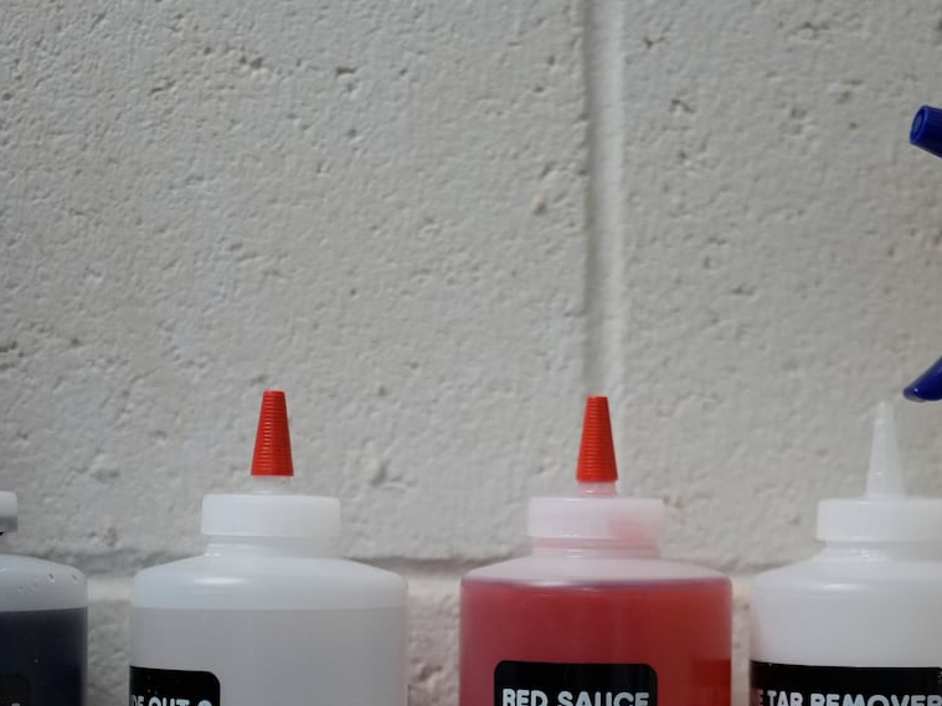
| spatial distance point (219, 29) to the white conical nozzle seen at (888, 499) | 25.6 centimetres |
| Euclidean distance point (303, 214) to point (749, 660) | 19.8 centimetres |
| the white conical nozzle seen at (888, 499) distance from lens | 78.6 centimetres |
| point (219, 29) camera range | 82.8 centimetres |
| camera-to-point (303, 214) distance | 83.2 centimetres |
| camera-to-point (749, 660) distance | 81.0 centimetres |
